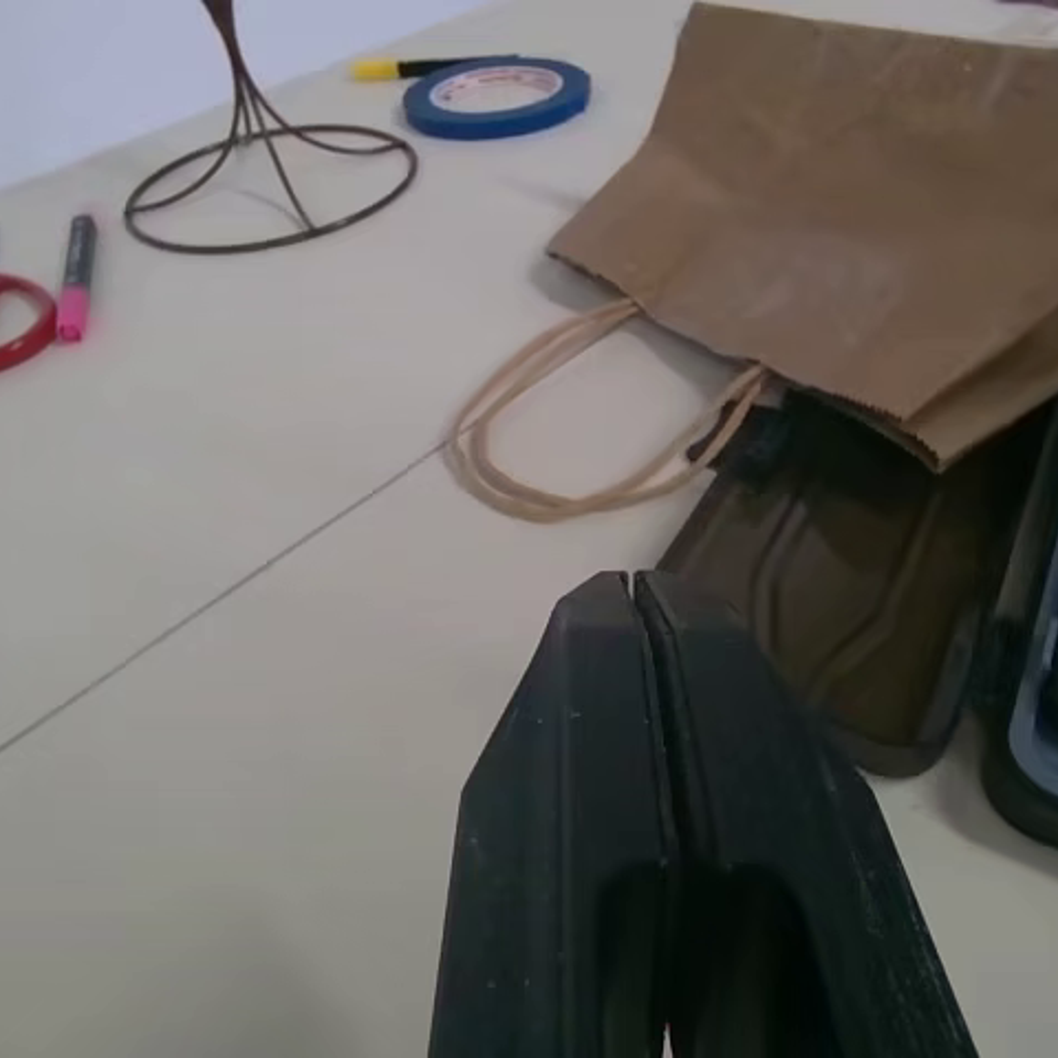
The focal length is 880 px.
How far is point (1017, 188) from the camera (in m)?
0.262
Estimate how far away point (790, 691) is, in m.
0.072
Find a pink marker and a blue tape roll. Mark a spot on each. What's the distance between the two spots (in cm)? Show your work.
Pink marker: pixel (80, 254), depth ≈ 41.2 cm
Blue tape roll: pixel (565, 87), depth ≈ 52.9 cm
Gap in the image plane ≈ 27.1 cm
Depth gap = 52.9 − 41.2 = 11.7 cm
Straight-line distance = √(gap in the image plane² + depth gap²) = √(27.1² + 11.7²) = 29.5 cm
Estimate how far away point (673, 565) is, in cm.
24.2
